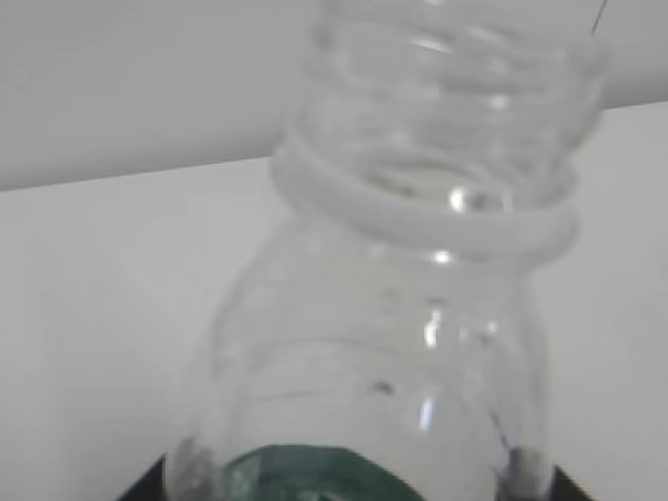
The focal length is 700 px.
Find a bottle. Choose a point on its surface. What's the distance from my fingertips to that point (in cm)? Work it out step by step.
Where the fingertips would meet: pixel (360, 477), depth ≈ 12.0 cm
Bottle: pixel (420, 330), depth ≈ 29.9 cm
Ahead = object depth - fingertip depth = 29.9 - 12.0 = 17.9 cm
Right of the fingertips ≈ 2.9 cm
Down from the fingertips ≈ -1.5 cm
Straight-line distance = sqrt(ahead^2 + right^2 + down^2) = sqrt(17.9^2 + 2.9^2 + (-1.5)^2) = 18.2 cm
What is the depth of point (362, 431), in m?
0.251
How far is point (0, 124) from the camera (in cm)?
31.3
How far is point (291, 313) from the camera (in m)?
0.292
